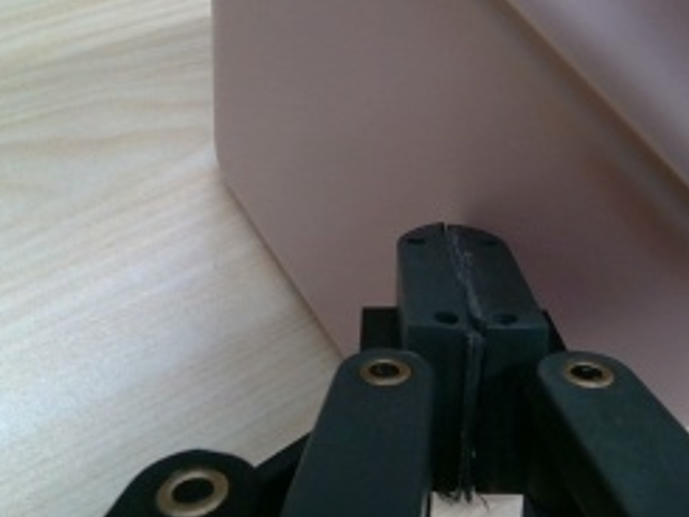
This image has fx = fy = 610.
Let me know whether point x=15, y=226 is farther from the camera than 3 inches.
yep
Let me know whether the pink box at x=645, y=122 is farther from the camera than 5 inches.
nope
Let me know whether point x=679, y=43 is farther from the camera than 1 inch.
yep
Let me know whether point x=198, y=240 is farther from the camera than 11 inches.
nope
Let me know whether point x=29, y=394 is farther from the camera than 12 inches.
nope
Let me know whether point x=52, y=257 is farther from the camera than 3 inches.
yep
